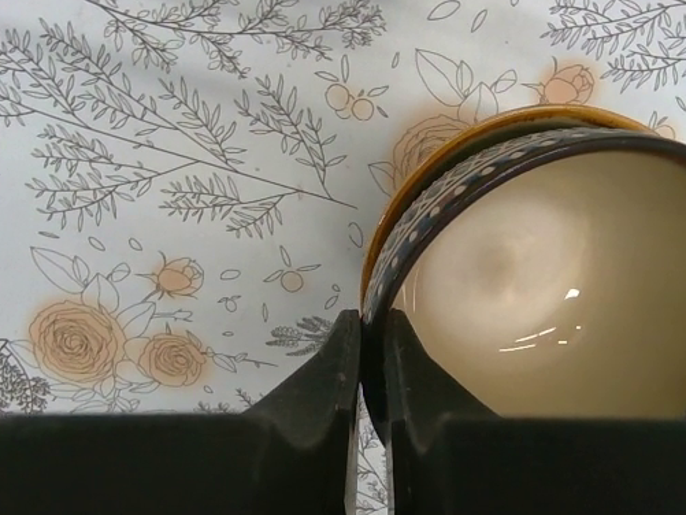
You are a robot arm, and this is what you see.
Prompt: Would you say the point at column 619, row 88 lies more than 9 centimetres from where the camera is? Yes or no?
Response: Yes

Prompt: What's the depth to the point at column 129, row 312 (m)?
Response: 0.233 metres.

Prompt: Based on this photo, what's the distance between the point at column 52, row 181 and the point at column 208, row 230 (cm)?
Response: Roughly 6.2 centimetres in a straight line.

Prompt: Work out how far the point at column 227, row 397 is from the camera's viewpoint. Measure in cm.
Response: Depth: 24.6 centimetres.

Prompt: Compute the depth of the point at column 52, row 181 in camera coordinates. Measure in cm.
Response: It's roughly 21.6 centimetres from the lens.

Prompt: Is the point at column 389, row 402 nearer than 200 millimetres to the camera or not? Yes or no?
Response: Yes

